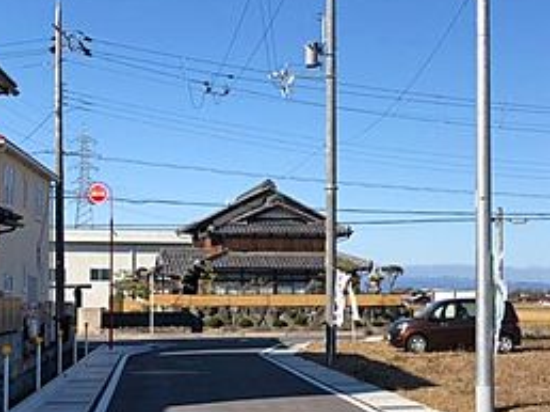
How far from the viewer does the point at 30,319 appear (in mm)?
25952

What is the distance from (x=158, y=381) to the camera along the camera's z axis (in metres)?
24.9

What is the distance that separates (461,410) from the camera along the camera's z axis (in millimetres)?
17697

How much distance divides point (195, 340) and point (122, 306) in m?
12.8

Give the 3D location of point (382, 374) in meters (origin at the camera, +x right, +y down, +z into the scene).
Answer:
(2.50, 3.91, 25.98)

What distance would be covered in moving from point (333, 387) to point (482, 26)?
981 centimetres

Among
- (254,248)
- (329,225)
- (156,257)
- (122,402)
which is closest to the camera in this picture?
(122,402)

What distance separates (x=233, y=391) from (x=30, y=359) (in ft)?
22.2

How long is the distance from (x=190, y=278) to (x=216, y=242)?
8.25 ft

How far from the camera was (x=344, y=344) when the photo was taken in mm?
41303

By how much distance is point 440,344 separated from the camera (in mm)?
34058

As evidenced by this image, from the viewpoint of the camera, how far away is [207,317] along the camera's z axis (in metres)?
57.8

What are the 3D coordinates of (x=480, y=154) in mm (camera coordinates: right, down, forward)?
(2916, -720, 16020)

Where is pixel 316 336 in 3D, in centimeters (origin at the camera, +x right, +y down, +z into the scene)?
(196, 615, 5306)

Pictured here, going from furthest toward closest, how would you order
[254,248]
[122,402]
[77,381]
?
[254,248], [77,381], [122,402]

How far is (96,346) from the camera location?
4151 cm

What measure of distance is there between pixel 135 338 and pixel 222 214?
1725 cm

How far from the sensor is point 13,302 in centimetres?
2425

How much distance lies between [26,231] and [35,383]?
24651 mm

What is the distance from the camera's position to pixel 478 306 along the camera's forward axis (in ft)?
52.9

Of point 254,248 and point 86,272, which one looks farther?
point 86,272

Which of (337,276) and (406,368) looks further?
(337,276)

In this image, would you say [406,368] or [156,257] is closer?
[406,368]
